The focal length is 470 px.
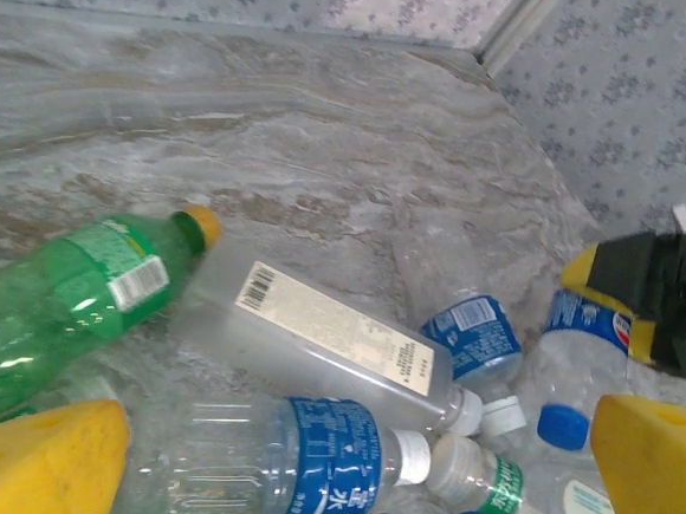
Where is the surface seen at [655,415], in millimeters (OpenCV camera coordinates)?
(53, 27, 77)

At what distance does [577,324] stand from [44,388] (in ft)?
1.076

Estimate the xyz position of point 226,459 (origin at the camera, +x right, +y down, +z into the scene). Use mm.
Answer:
(-53, 92, 212)

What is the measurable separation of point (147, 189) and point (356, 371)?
7.77 inches

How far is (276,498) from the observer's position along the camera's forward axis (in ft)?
0.708

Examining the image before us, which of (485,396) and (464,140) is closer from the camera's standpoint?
(485,396)

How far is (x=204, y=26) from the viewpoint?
1.485 ft

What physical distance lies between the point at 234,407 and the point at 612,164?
63.4 cm

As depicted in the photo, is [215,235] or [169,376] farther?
[215,235]

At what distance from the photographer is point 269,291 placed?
0.870 feet

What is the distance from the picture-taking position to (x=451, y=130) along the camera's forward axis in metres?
0.553

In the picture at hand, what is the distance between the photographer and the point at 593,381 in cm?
31.2

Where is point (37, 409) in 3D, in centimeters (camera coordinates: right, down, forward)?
(-13.5, 6.7, 20.5)

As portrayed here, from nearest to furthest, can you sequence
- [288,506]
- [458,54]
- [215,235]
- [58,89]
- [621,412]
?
[621,412]
[288,506]
[215,235]
[58,89]
[458,54]

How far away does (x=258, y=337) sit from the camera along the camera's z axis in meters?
0.258

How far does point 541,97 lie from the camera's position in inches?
27.89

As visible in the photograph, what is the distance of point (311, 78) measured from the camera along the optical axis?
1.586 feet

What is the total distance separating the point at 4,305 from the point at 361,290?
23.3 centimetres

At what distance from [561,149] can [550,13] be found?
0.200m

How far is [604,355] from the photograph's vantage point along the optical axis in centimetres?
31.6

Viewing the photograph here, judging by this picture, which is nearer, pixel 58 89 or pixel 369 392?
pixel 369 392

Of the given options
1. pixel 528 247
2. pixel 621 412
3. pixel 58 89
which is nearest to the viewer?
pixel 621 412

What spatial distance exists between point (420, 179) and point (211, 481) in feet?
1.159
